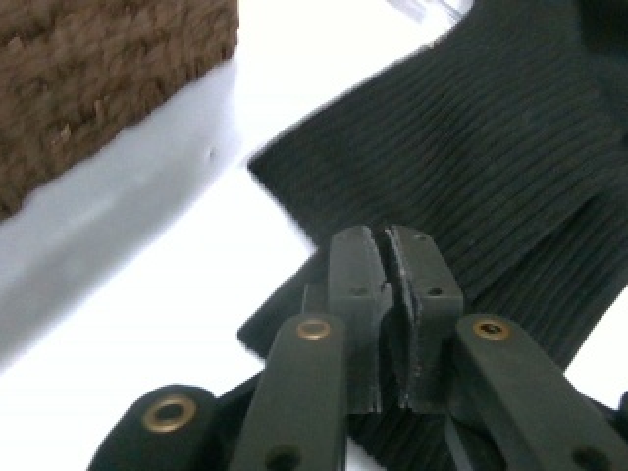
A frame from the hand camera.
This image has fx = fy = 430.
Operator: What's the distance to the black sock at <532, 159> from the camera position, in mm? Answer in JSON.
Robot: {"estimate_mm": 102}
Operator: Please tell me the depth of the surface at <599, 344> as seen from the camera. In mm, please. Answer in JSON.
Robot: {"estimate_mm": 120}
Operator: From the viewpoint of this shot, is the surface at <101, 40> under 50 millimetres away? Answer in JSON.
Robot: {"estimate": false}
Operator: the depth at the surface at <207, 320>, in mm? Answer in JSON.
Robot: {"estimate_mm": 111}
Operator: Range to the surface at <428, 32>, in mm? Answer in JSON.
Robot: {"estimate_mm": 156}
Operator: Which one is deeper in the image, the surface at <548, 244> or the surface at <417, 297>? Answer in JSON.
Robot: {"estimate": "surface at <548, 244>"}
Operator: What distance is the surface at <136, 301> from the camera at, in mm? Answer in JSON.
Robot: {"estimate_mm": 111}
